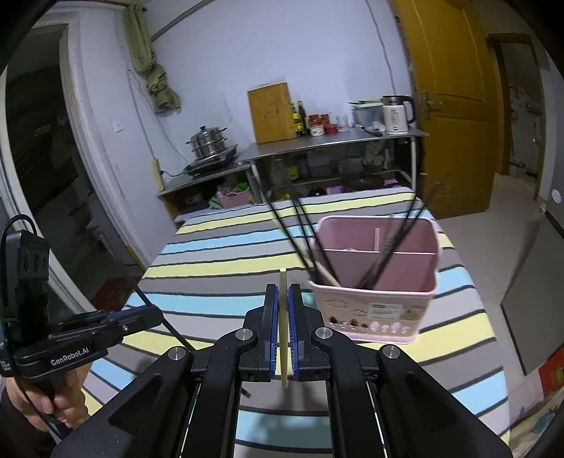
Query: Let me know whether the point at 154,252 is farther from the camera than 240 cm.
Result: no
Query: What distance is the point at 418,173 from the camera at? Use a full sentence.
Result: Along the camera's viewing axis, the point at 418,173 is 124 cm out.
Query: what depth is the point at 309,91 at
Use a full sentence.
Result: The point at 309,91 has a depth from the camera of 131 cm.
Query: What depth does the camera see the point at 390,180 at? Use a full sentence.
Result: From the viewpoint of this photo, the point at 390,180 is 133 cm away.
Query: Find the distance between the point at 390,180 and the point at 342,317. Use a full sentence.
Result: As the crow flies, the point at 390,180 to the point at 342,317 is 137 cm.
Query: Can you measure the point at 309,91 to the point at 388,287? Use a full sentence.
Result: The real-world distance between the point at 309,91 and the point at 388,287 is approximately 155 cm.
